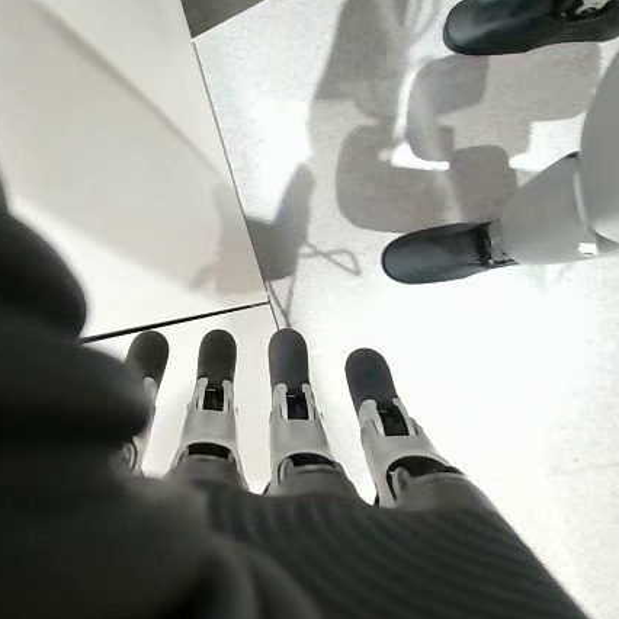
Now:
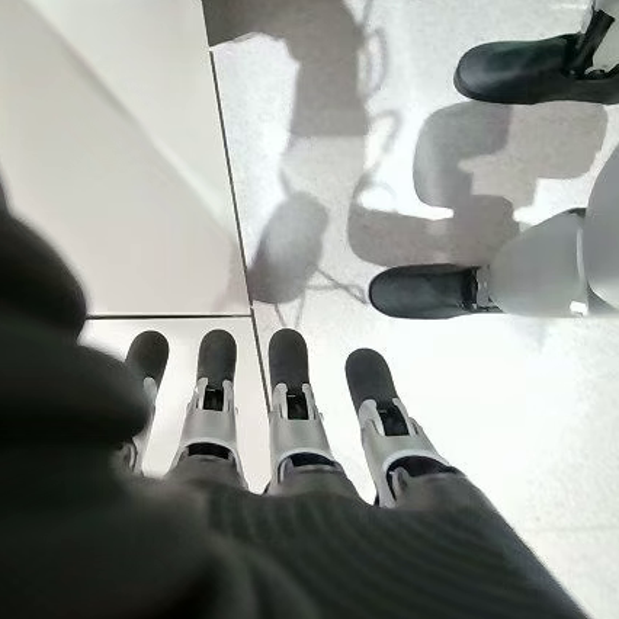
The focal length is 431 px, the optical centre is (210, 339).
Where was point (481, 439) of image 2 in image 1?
[511, 390]
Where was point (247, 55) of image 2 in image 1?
[230, 42]
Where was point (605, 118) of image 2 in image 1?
[599, 55]
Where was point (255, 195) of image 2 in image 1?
[255, 182]
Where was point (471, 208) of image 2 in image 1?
[472, 162]
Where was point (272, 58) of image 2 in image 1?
[256, 41]
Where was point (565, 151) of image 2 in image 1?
[562, 94]
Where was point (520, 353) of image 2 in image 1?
[541, 301]
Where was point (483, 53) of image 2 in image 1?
[469, 6]
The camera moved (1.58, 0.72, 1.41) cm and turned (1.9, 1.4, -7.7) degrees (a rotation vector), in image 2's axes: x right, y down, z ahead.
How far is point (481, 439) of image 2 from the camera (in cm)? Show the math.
Match in image 1: (511, 390)
Lens distortion: small
Without the rotation = (511, 390) rotated by (-1.9, -1.4, 7.7) degrees = (487, 442)
Shift in x = 487 - 481 = 6 px, too small to triangulate
Estimated depth ≈ 51.9 cm
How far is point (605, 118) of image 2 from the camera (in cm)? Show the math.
Match in image 1: (599, 55)
Lens distortion: too large to triangulate
Estimated depth ≈ 48.6 cm
